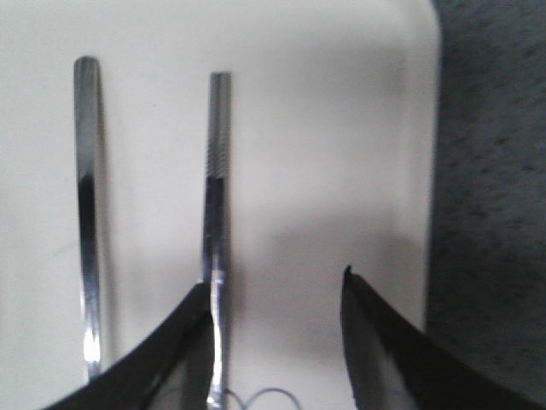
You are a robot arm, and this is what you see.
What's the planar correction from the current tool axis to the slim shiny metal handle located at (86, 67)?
77mm to the left and 59mm up.

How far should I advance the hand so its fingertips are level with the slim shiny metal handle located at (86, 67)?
77mm.

